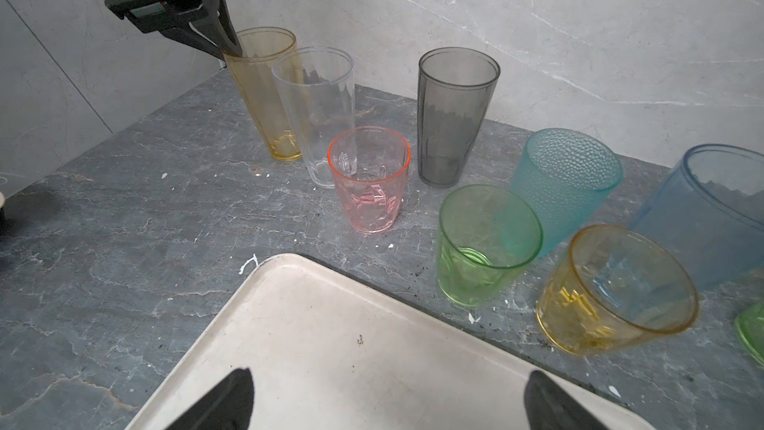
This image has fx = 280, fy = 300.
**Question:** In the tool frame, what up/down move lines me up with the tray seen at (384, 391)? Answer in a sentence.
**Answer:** The TCP, moving up or down in the tool frame to center on the tray seen at (384, 391), needs to go 13.8 cm down.

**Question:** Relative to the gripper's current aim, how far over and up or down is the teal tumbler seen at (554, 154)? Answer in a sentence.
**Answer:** The end effector points straight at the teal tumbler seen at (554, 154) after shifting 15.5 cm to the right and 1.8 cm up.

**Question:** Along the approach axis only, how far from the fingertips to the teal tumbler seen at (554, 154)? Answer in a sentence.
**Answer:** The forward distance from the fingertips along the approach axis to the teal tumbler seen at (554, 154) is 21.0 cm.

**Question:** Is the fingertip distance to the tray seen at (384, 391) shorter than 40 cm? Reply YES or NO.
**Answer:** YES

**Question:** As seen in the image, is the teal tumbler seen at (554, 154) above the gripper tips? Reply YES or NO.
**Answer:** YES.

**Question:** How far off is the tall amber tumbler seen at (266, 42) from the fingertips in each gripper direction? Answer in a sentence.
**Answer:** The fingertips will meet the tall amber tumbler seen at (266, 42) after a gripper-frame move of 15.7 cm to the left, 11.4 cm up and 34.1 cm forward.

